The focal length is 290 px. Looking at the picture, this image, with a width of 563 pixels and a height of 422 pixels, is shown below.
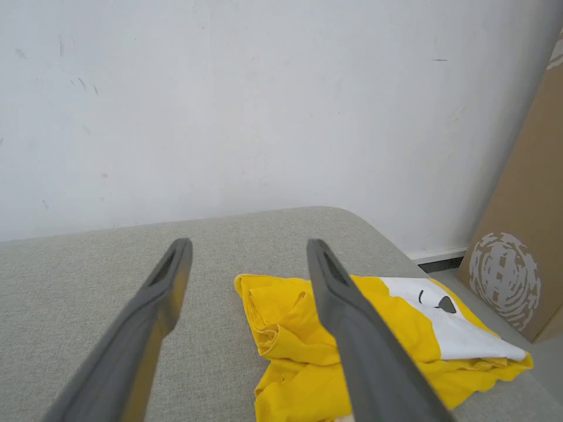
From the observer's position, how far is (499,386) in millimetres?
257

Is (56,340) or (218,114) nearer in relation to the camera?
(56,340)

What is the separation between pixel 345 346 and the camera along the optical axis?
75 millimetres

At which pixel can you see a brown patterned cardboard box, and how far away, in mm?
(552, 205), 628 mm

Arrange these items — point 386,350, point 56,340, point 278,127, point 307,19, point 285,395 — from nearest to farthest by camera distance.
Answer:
point 386,350, point 285,395, point 56,340, point 307,19, point 278,127

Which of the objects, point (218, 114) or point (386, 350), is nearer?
point (386, 350)

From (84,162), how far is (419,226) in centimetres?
81.2

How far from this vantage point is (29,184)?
1.595 feet

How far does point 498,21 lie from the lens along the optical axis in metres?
0.590

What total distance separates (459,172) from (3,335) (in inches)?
35.41

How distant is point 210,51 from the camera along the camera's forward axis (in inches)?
18.60

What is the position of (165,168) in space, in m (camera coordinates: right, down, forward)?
(-0.229, -0.083, 0.546)

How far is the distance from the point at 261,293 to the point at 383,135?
0.501 metres

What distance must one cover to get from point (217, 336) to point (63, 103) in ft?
1.523

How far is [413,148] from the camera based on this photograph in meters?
0.686

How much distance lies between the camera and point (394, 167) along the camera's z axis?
69.8cm

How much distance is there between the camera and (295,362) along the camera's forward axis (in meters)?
0.223

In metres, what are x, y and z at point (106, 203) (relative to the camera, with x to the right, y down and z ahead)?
(-0.352, -0.015, 0.547)
